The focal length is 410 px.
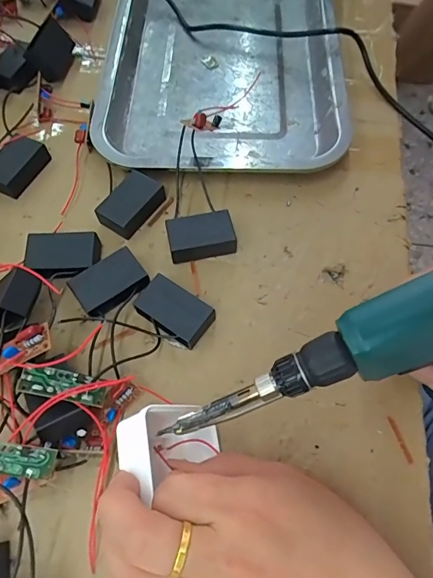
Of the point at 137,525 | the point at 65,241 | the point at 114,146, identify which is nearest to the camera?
the point at 137,525

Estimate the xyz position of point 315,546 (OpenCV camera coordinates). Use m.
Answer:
(0.041, 0.105, 0.165)

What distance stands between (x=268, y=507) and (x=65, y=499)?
0.433 feet

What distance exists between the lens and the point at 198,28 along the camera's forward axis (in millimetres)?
412

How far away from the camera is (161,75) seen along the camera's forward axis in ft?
1.27

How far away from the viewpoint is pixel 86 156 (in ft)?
1.13

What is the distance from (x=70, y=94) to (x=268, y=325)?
10.62 inches

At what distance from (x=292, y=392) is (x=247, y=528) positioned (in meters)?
0.06

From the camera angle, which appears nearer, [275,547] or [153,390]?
[275,547]

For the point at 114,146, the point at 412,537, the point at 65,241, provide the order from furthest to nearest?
the point at 114,146 → the point at 65,241 → the point at 412,537

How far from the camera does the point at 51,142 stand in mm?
351

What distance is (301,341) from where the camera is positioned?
273 millimetres

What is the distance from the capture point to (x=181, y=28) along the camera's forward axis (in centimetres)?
41.8

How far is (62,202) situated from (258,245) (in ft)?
0.52

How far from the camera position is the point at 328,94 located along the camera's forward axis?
35.6 cm

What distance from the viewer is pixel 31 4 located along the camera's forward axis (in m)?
0.45

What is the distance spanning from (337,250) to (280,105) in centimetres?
15.5

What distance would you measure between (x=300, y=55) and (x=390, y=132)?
0.394 ft

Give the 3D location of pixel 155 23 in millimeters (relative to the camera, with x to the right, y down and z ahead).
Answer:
(-63, -272, 425)

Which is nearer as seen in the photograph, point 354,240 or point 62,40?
point 354,240

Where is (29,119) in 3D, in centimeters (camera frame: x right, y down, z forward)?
(-16.2, -14.7, 36.1)

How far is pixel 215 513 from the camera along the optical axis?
0.16 m
